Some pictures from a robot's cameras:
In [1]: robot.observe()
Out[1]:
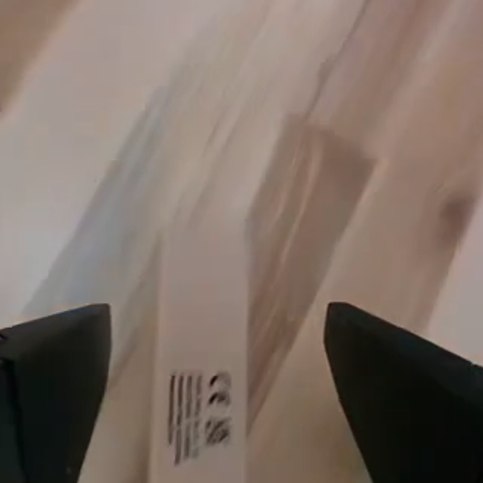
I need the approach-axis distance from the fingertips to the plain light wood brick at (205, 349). About 51 millimeters
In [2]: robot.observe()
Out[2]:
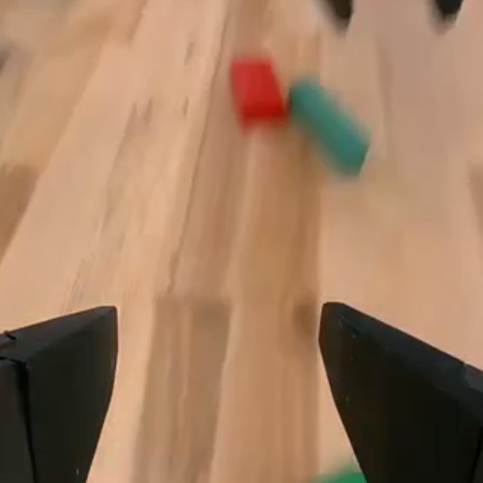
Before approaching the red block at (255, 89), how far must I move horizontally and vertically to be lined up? Right by 45 millimeters, then up by 39 millimeters
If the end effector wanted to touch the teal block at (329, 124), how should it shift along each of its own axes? Right by 84 millimeters, then up by 21 millimeters, then forward by 209 millimeters
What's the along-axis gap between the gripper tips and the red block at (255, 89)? About 257 millimeters
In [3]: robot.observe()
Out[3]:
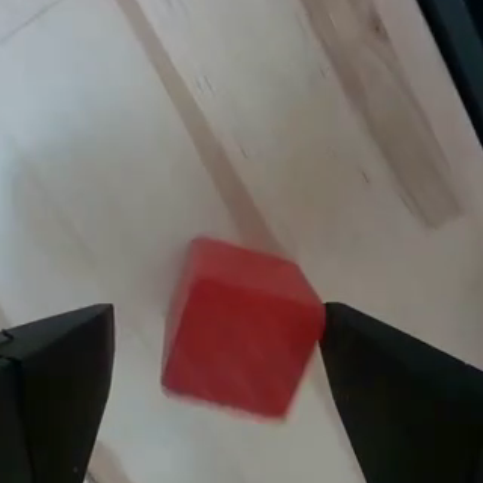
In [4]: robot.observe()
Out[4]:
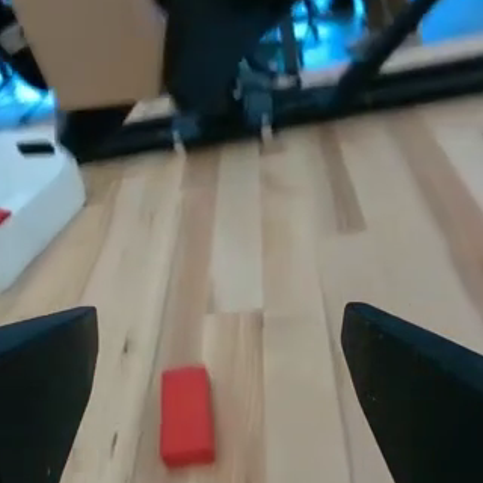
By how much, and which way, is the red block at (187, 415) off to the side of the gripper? Left by 2 millimeters
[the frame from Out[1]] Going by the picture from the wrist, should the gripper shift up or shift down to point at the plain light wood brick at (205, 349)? Down
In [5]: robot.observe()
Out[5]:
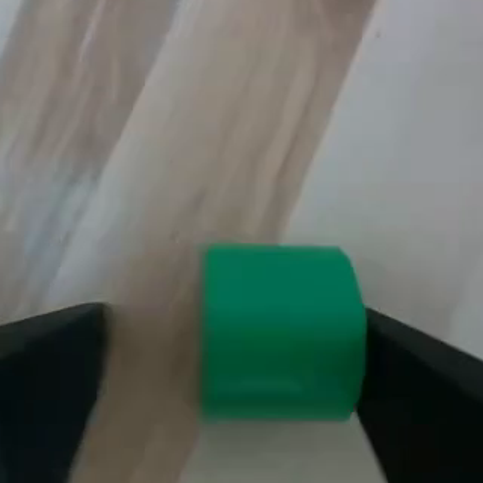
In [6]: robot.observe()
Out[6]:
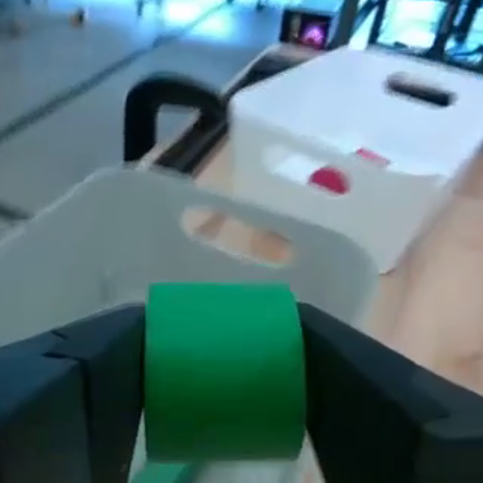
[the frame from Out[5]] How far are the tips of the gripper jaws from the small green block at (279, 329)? About 22 millimeters
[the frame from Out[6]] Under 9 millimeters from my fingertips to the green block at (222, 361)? No
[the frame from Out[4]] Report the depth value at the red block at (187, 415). About 293 millimeters
